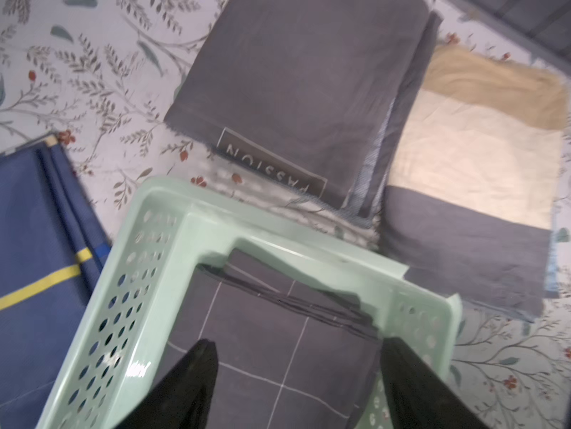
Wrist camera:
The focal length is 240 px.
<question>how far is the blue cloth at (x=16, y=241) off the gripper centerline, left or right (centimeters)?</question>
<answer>left: 23.9 centimeters</answer>
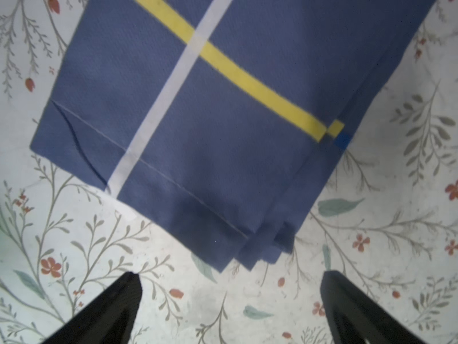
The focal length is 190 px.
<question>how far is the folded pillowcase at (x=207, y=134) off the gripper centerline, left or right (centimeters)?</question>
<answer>left: 1.3 centimeters</answer>
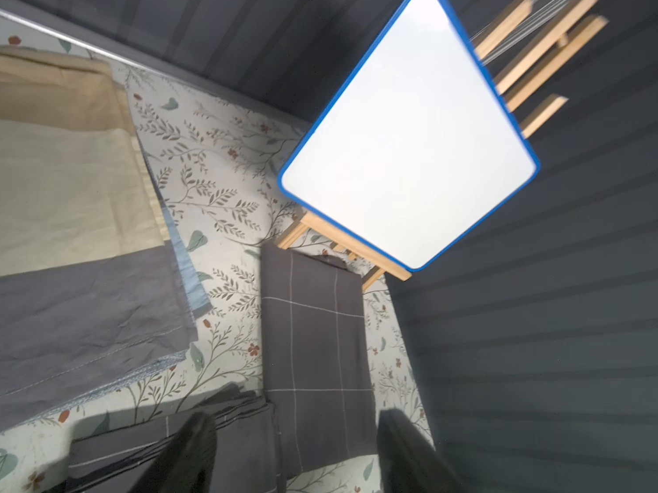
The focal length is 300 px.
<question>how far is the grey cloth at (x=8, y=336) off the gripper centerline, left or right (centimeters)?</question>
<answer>left: 19.1 centimeters</answer>
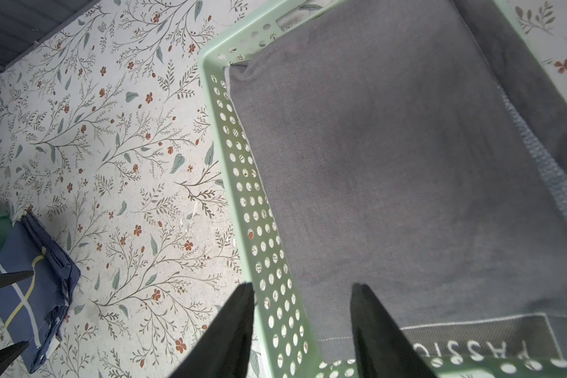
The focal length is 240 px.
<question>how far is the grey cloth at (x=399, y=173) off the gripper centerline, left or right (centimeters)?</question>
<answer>right: 7.1 centimeters</answer>
